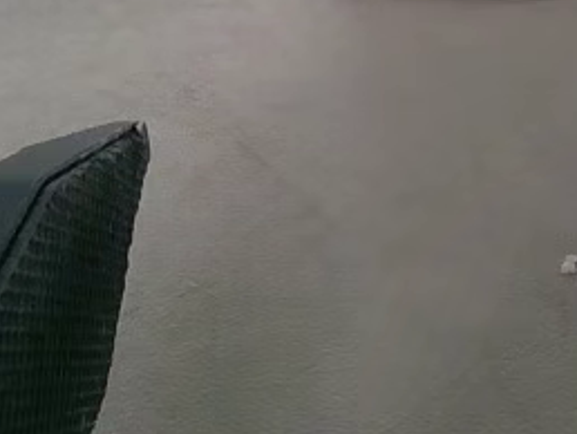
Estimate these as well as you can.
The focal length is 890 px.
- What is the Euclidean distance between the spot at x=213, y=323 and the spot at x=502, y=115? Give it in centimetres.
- 4.6 cm
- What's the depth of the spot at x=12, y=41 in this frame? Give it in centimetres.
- 13.8 cm
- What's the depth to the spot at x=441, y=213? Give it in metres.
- 0.107 m
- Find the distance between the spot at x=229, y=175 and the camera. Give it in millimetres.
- 116 mm
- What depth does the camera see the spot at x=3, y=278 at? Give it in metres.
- 0.069 m
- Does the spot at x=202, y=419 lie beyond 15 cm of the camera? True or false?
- False
